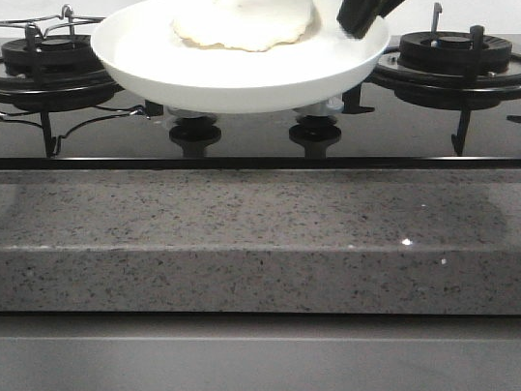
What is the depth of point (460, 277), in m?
0.23
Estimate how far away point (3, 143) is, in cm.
86.8
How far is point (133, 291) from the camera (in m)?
0.24
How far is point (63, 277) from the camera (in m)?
0.24
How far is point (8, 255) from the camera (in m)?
0.23
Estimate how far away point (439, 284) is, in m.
0.24
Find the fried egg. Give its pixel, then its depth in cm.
(233, 14), 32.8 cm
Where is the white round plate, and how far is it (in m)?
(135, 40), 0.339 m
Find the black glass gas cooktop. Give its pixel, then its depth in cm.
(393, 137), 48.6 cm
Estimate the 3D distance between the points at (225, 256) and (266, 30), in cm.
16.0
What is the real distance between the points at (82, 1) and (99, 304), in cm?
65.5
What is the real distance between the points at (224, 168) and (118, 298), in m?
0.11
